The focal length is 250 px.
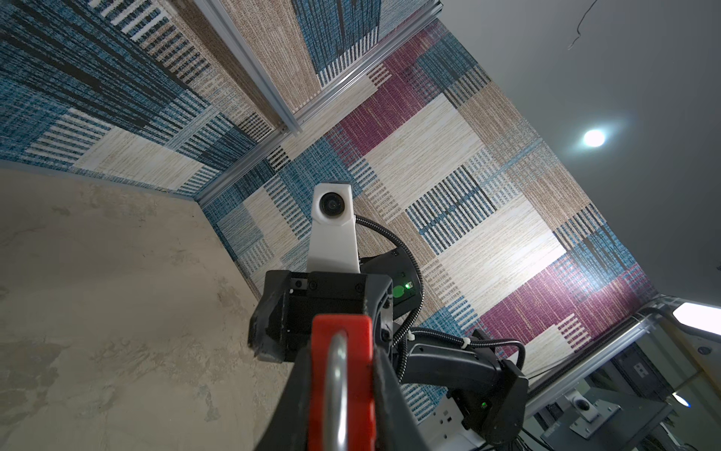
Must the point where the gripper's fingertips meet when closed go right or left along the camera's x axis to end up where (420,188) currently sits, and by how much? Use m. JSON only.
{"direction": "right", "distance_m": 0.223}

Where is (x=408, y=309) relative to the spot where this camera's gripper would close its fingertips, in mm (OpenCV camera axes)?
(76, 53, 212)

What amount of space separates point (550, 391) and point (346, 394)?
91.7 centimetres

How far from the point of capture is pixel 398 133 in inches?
30.71

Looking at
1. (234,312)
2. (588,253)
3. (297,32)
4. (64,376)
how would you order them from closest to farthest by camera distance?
1. (64,376)
2. (297,32)
3. (234,312)
4. (588,253)

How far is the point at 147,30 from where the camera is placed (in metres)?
0.388

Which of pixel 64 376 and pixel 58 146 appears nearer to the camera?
pixel 64 376

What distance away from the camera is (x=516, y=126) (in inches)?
29.13

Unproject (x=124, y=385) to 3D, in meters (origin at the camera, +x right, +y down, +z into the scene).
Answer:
(-0.295, 0.209, 0.335)

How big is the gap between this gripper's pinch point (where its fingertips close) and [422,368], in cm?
28.9

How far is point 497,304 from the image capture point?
2.394ft

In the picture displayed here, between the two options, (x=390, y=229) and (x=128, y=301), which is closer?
(x=128, y=301)

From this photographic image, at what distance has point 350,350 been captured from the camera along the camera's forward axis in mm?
75

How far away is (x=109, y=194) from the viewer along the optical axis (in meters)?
0.506

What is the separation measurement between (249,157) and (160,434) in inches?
26.17

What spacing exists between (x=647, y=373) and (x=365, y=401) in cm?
270.8

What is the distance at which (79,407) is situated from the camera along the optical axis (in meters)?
0.286

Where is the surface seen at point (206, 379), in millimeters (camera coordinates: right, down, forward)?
(-246, 265, 445)

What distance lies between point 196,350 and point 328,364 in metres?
0.510

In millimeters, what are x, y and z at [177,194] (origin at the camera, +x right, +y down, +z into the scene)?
(-495, -64, 740)

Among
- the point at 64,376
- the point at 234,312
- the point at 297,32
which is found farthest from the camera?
the point at 234,312

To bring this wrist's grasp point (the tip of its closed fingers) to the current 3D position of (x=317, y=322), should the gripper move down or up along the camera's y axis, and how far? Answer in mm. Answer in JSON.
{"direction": "up", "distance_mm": 20}

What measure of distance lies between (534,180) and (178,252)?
95.5cm

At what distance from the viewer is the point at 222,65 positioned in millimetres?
515

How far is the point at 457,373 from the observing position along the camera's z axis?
345mm

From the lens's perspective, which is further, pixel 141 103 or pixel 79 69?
pixel 141 103

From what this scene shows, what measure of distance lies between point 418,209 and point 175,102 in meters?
0.646
